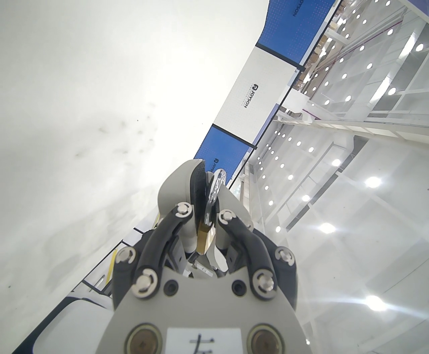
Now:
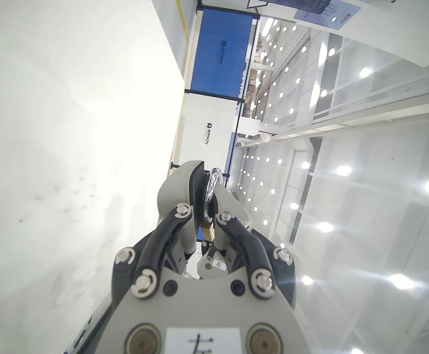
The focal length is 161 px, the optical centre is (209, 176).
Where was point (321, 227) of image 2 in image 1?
[323, 226]
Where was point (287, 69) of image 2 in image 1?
[362, 48]
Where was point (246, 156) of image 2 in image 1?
[278, 132]
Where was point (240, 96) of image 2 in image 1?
[301, 63]
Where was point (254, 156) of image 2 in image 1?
[286, 135]
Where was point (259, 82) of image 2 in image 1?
[325, 53]
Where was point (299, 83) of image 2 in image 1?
[369, 69]
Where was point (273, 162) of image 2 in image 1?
[304, 148]
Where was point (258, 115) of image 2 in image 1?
[309, 91]
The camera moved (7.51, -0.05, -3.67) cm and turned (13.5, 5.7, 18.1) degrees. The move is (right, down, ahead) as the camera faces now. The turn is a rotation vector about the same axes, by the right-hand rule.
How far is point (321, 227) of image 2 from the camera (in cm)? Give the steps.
Match in image 1: (323, 226)
Lens distortion: small
Corrected for the turn = (323, 226) rotated by (-13.5, -5.7, -18.1) degrees = (324, 228)
Shift in x = 324 − 321 = 3 px, too small to triangulate
Depth by eye ≈ 561.9 cm
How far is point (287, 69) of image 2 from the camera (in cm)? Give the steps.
Match in image 1: (362, 48)
Lens distortion: too large to triangulate
Depth by eye ≈ 724.0 cm
